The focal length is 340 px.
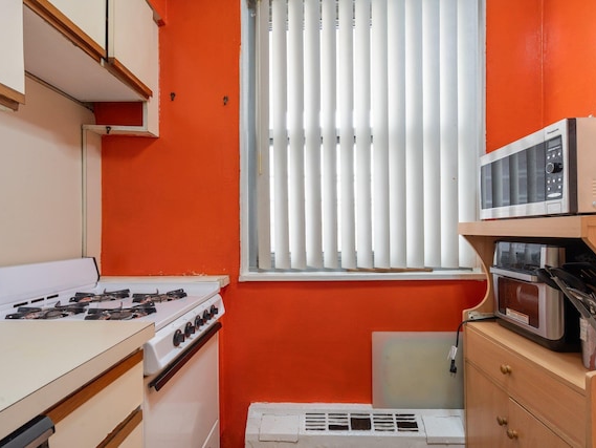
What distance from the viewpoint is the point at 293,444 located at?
1.69m

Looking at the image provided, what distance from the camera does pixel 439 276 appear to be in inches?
72.3

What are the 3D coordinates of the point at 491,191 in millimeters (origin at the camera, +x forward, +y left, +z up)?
(1495, -855, 143)

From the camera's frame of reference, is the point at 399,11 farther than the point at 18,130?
Yes

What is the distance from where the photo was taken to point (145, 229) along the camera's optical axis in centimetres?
194

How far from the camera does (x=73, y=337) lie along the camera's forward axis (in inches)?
34.2

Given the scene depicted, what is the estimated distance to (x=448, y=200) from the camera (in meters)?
1.88

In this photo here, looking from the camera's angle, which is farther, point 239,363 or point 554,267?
point 239,363

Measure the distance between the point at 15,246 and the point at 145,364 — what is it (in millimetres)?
850

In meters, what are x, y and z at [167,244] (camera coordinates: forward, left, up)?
(1.93, 0.72, -0.12)

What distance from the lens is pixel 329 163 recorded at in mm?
1895

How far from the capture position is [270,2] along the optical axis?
1937 millimetres

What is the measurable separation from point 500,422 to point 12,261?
2.01 meters

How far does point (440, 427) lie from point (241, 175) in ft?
5.41

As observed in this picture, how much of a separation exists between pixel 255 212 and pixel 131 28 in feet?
3.40

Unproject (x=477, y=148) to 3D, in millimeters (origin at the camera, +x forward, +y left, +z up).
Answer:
(1873, -989, 415)

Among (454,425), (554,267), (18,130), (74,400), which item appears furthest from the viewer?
(454,425)

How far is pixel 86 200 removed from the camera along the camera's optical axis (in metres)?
1.82

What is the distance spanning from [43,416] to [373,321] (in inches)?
59.8

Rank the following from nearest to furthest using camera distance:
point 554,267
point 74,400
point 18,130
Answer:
point 74,400 < point 554,267 < point 18,130

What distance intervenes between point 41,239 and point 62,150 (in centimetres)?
44

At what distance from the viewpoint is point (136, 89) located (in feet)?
5.55

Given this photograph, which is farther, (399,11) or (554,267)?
(399,11)
